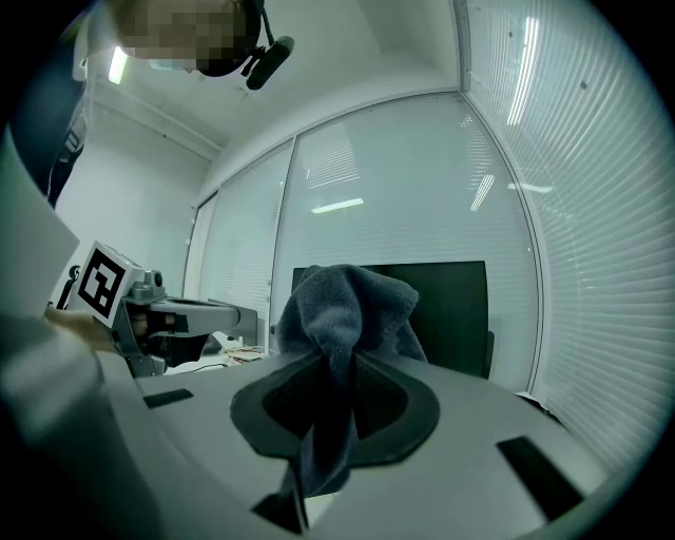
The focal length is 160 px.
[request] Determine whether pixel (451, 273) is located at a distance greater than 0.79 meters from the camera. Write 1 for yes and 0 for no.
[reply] 0
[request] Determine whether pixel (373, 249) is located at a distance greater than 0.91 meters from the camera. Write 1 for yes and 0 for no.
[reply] 0
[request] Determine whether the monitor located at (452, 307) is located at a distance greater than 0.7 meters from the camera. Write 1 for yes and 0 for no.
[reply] 0
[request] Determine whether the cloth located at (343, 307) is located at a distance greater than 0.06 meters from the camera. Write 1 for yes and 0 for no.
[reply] 1
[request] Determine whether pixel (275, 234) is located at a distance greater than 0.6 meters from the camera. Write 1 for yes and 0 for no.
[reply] 1
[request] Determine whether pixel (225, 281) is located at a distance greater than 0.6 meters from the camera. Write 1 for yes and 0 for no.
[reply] 1
